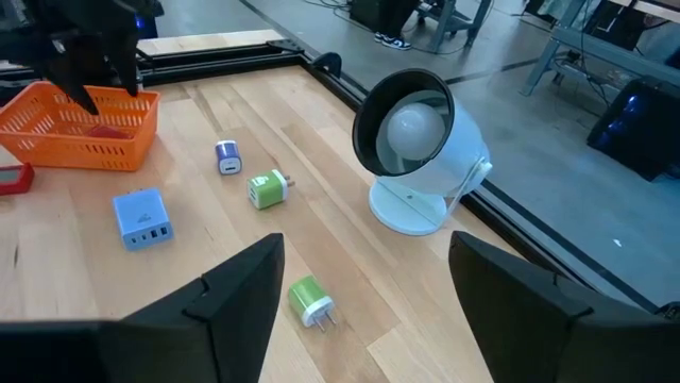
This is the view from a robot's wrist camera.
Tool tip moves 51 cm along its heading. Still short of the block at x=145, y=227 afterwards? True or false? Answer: False
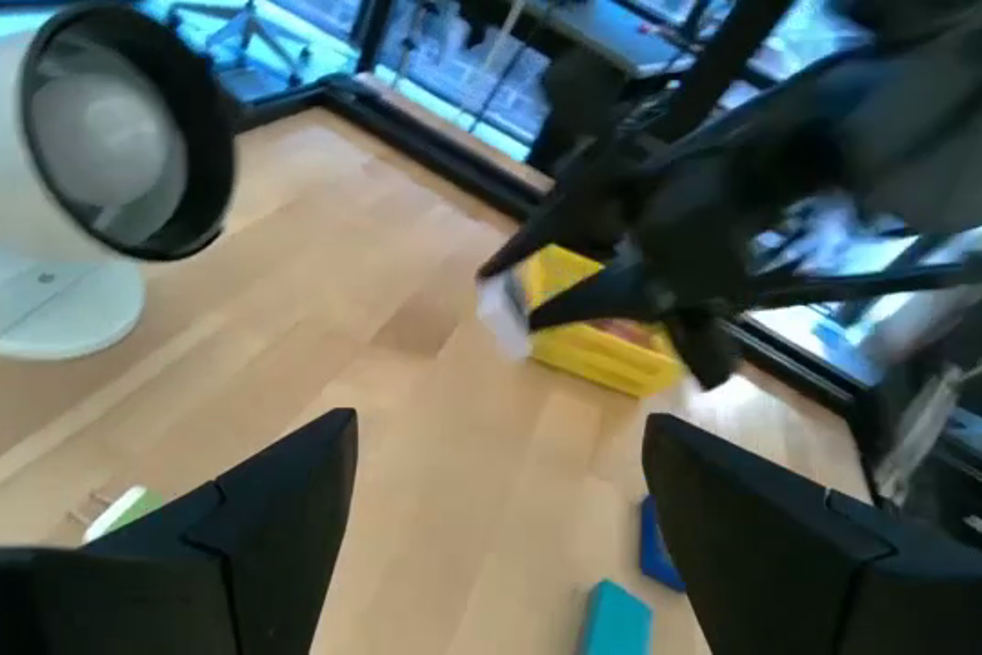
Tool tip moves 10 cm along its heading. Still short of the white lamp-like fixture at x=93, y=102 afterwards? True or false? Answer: True
